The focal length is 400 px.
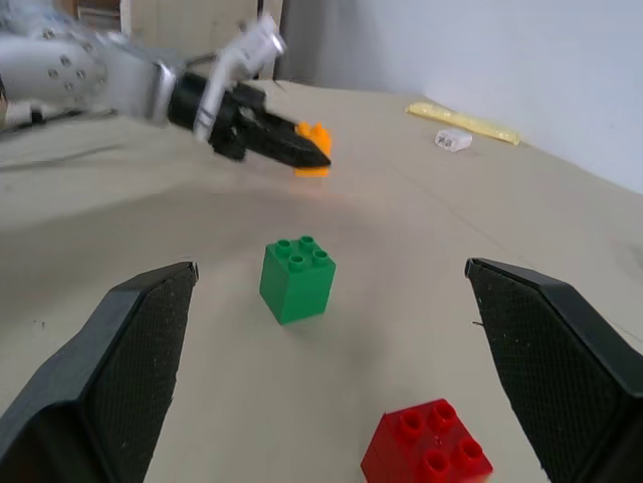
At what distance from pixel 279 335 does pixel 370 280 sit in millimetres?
86

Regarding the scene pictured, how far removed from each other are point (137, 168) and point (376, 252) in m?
0.227

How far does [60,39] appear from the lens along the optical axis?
0.822 ft

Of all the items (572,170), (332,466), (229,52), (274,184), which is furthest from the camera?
(572,170)

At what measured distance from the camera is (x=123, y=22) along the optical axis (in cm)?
103.7

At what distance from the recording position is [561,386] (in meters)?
0.067

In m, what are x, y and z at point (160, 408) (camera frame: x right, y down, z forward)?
(-0.030, 0.033, 0.076)

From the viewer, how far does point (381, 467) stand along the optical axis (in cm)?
15.5

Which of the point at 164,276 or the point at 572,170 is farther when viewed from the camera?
the point at 572,170

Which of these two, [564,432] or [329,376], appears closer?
[564,432]

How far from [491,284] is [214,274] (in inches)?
7.81

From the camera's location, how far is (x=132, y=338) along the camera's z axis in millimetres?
67

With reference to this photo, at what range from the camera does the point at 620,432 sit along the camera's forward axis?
5.7 centimetres

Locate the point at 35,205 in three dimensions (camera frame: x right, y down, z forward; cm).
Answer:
(-20.3, -2.5, 28.5)

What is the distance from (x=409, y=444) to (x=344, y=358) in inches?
3.02

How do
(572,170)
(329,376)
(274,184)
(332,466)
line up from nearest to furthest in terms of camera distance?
1. (332,466)
2. (329,376)
3. (274,184)
4. (572,170)

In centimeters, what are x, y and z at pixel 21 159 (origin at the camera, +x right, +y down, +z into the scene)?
(-25.1, -6.9, 33.4)

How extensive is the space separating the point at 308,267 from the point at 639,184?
2.154 ft

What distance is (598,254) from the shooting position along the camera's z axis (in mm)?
390

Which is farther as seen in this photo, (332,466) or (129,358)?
(332,466)

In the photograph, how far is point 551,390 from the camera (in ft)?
0.230

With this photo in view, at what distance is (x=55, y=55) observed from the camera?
0.248 meters

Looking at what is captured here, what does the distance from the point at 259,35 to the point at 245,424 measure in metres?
0.277
